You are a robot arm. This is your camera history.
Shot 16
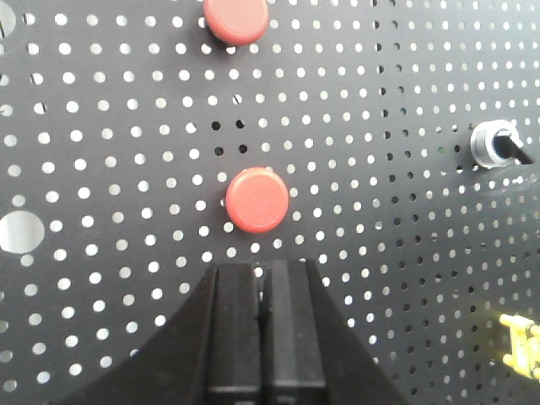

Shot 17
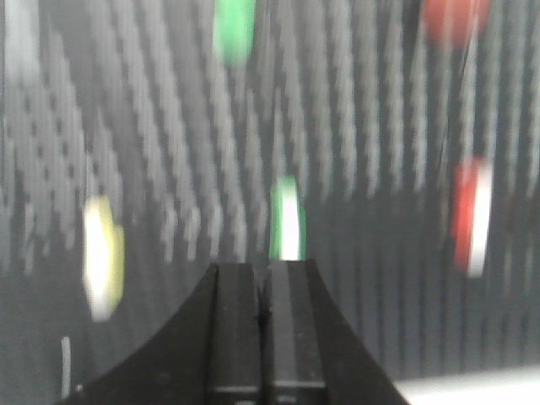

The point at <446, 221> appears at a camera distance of 0.30m.
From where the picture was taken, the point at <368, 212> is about 0.29m away.
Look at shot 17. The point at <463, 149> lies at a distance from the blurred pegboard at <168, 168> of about 0.20m.
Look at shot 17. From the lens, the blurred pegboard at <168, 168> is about 0.28m away.
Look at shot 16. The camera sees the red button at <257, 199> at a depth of 0.24m.
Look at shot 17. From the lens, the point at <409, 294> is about 0.31m away.
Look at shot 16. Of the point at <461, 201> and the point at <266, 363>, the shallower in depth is the point at <266, 363>.
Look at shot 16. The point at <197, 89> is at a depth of 0.25m.
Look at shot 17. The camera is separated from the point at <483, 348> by 0.33m.
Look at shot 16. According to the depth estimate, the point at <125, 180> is 0.24m from the camera.
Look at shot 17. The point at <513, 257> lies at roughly 0.31m from the camera.
